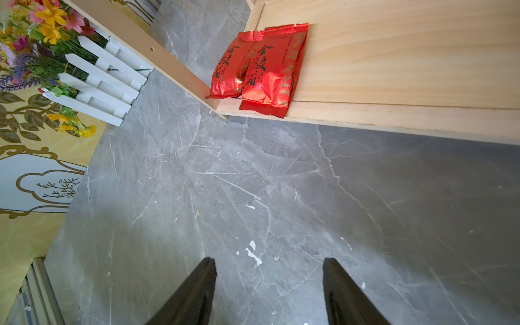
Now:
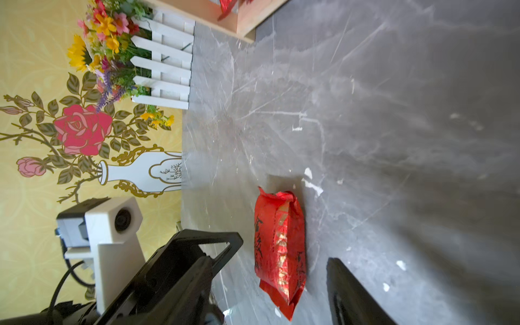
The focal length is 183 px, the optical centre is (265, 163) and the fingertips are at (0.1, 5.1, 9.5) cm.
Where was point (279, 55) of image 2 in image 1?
[247, 144]
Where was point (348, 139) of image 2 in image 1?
[286, 230]
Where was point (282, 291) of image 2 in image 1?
out of view
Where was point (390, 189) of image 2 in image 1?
[307, 272]
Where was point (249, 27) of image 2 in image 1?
[227, 113]
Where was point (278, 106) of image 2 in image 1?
[237, 180]
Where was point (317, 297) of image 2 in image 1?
out of view
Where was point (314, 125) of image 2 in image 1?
[265, 209]
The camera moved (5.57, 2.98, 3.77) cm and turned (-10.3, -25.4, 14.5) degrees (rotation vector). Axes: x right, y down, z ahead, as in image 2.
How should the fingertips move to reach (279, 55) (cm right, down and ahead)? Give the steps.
Match in image 1: (247, 144)
Lens distortion: small, but non-square pixels can throw off triangulation
Depth by eye: about 18.7 cm
Right of the camera: about 1.4 cm
Down from the camera: about -10.2 cm
Offset = (right, down, depth) - fingertips = (1.4, -10.2, 18.7) - (0.1, 5.1, 9.5) = (1.3, -15.3, 9.2) cm
Between the fingers? no
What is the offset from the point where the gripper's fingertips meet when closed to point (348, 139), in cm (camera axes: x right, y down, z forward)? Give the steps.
Match in image 1: (286, 230)
Lens distortion: small, but non-square pixels can throw off triangulation
Depth by eye: about 12.9 cm
Right of the camera: about 5.8 cm
Down from the camera: about -1.5 cm
Offset = (right, down, depth) - fingertips = (5.8, -1.5, 12.9) - (0.1, 5.1, 9.5) = (5.7, -6.6, 3.4) cm
Between the fingers? no
